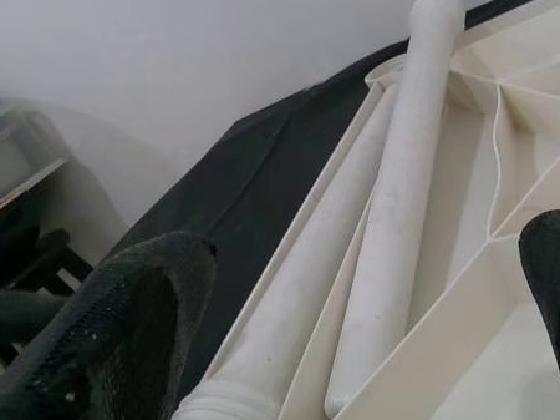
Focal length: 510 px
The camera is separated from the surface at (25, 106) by 100.5 centimetres.
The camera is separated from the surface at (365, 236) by 22.7 centimetres.
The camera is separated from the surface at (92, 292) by 7.4 centimetres.
